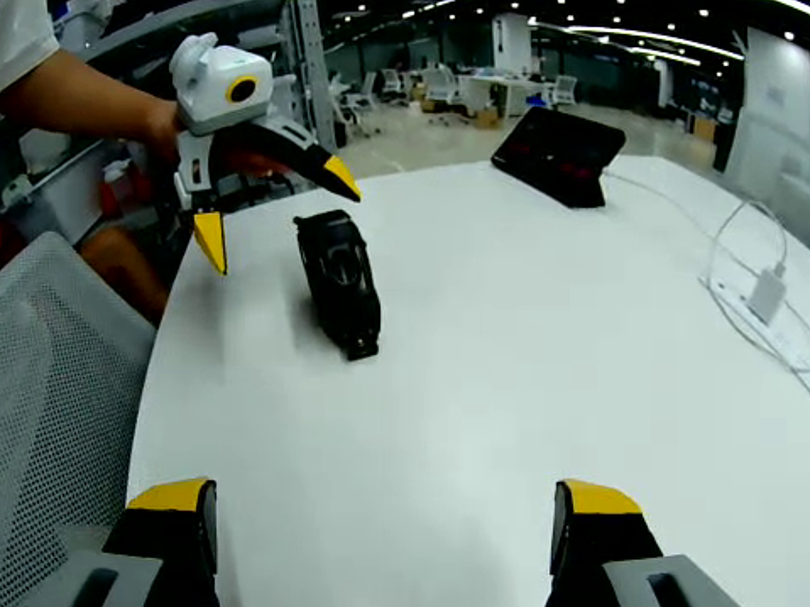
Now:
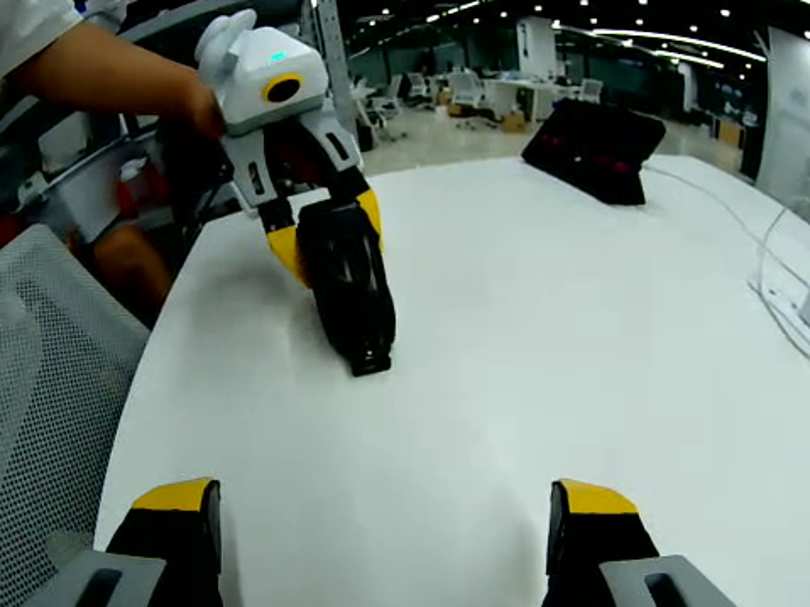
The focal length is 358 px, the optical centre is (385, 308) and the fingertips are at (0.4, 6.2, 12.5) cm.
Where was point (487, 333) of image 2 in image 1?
[461, 327]
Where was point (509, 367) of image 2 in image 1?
[480, 356]
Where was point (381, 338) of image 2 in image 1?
[370, 329]
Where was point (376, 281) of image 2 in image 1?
[365, 282]
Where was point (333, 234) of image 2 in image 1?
[331, 244]
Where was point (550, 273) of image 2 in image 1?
[516, 273]
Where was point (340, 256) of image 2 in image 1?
[338, 263]
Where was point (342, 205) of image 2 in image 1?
[336, 219]
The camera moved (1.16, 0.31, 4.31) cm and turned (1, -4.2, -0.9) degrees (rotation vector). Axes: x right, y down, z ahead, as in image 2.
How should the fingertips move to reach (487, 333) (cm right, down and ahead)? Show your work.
Match in image 1: (461, 327)
Lens distortion: small
Corrected for the turn = (461, 327) rotated by (-1, 4.2, 0.9) degrees = (489, 335)
Shift in x = 489 - 487 = 2 px, too small to triangulate
Depth: about 22.6 cm
Right of the camera: about 6.7 cm
Down from the camera: about 1.7 cm
From the fingertips = (right, down, depth) - fingertips = (6.7, 1.7, 22.6) - (0.4, 6.2, 12.5) = (6.3, -4.5, 10.1) cm
If I closed now, would that point be between the fingertips? no
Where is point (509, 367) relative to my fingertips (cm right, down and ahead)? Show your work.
Match in image 1: (480, 356)
Lens distortion: small
Corrected for the turn = (480, 356) rotated by (-1, 4.2, 0.9) degrees = (508, 365)
Shift in y = 365 - 367 = -2 px, too small to triangulate
Depth: about 20.1 cm
Right of the camera: about 7.4 cm
Down from the camera: about 3.5 cm
From the fingertips = (right, down, depth) - fingertips = (7.4, 3.5, 20.1) - (0.4, 6.2, 12.5) = (7.0, -2.7, 7.6) cm
If I closed now, would that point be between the fingertips? no
